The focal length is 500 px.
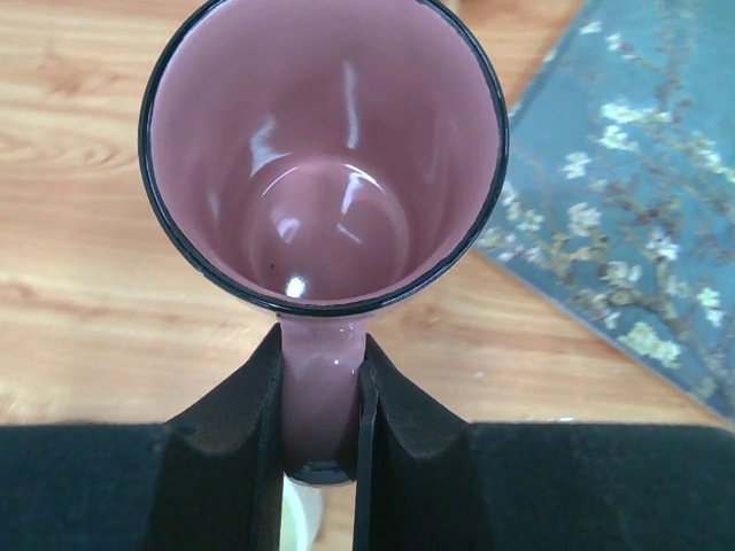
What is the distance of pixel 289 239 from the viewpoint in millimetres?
151

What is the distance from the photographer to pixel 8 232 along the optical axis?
350 millimetres

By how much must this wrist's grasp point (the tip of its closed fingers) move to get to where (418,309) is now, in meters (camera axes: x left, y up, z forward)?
(-0.049, -0.005, 0.224)

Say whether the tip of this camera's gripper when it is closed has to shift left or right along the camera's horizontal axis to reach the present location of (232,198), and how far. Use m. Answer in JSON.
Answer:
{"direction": "left", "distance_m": 0.026}

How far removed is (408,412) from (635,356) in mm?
350

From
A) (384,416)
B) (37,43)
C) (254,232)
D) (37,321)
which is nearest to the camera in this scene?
(384,416)

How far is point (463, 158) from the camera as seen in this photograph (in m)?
0.121

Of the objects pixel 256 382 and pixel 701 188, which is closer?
pixel 256 382

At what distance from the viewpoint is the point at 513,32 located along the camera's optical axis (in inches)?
16.70

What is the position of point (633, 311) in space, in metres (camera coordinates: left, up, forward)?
(-0.198, -0.027, 0.383)

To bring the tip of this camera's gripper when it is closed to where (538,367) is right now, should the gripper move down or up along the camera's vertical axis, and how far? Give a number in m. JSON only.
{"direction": "down", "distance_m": 0.048}

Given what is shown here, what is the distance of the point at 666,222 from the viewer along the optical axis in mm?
398

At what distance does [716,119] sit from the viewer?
42.0 centimetres

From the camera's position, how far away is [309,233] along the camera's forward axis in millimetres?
151

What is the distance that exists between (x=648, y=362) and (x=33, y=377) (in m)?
0.446

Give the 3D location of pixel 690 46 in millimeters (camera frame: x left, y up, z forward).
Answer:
(-268, 190, 431)

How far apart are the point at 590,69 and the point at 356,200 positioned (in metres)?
0.355

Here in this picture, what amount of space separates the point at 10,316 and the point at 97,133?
15.2 cm

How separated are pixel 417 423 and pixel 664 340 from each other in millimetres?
368

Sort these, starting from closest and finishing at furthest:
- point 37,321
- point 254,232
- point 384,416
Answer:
point 384,416
point 254,232
point 37,321

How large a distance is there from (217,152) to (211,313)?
0.249m

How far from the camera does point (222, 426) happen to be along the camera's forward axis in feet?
0.247

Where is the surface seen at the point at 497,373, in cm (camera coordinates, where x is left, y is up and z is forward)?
(-9.4, -7.2, 36.9)

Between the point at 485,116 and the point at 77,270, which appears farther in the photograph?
the point at 77,270

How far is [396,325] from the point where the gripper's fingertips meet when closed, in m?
0.223

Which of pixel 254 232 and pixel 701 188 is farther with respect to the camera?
pixel 701 188

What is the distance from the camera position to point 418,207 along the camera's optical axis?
0.473 feet
